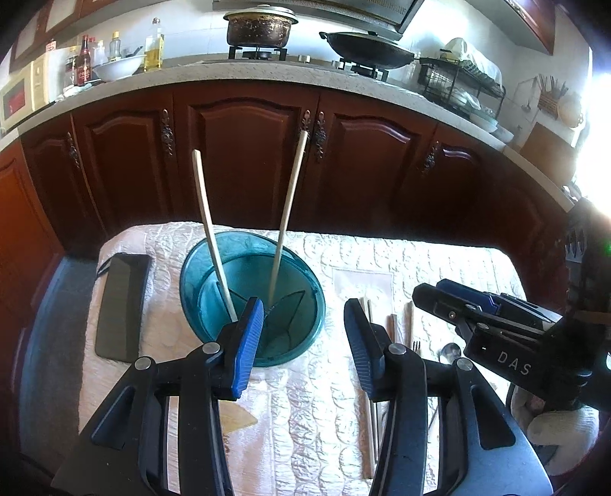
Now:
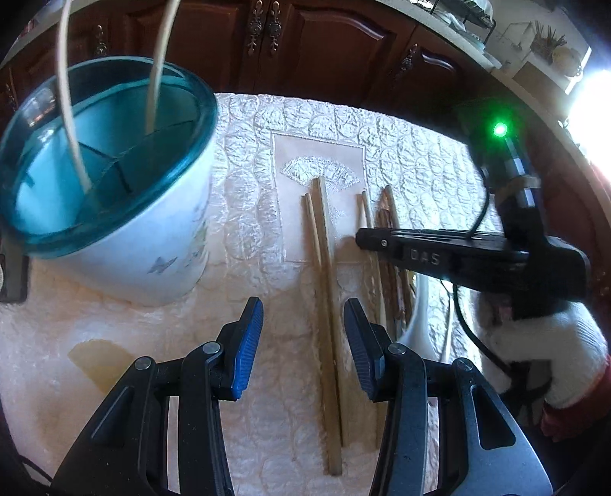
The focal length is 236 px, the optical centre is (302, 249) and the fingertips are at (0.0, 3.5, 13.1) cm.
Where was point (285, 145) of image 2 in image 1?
[341, 277]
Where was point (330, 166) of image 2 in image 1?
[369, 290]
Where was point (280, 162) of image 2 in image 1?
[338, 289]
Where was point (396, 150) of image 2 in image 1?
[415, 272]
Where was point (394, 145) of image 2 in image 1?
[414, 268]
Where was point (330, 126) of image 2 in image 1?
[370, 260]
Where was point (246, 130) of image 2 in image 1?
[315, 266]
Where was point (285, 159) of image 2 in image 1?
[341, 287]
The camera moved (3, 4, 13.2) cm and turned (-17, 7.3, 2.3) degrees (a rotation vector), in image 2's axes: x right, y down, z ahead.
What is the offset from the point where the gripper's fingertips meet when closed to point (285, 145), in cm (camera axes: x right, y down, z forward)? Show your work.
Match in image 1: (341, 277)
Lens distortion: too large to triangulate
Estimated depth ≈ 21.9 cm
Right of the camera ≈ -1.7 cm
Down from the camera ≈ -10.4 cm
Offset = (right, down, depth) − fingertips = (-1.7, -10.4, 21.9) − (0.0, 3.5, 13.1) = (-1.7, -13.9, 8.8) cm
Is that point where the fingertips would close? no
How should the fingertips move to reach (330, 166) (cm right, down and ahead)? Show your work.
Match in image 1: (369, 290)
Lens distortion: too large to triangulate
Estimated depth ≈ 23.4 cm
Right of the camera ≈ 3.0 cm
Down from the camera ≈ -8.7 cm
Offset = (right, down, depth) − fingertips = (3.0, -8.7, 23.4) − (0.0, 3.5, 13.1) = (3.0, -12.2, 10.3) cm
Is that point where the fingertips would close? no
